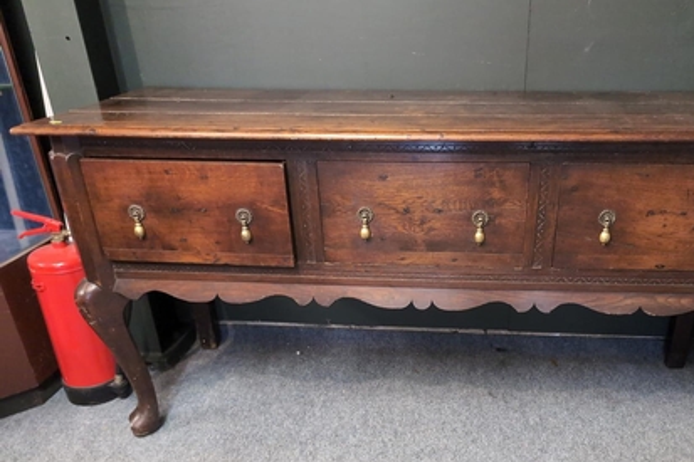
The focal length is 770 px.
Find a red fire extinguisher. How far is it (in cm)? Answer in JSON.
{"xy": [68, 320], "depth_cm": 197.5}
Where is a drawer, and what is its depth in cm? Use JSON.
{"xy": [667, 217], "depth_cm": 159.2}
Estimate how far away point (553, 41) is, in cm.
195.8
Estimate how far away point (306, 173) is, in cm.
161.3
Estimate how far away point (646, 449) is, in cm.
190.4
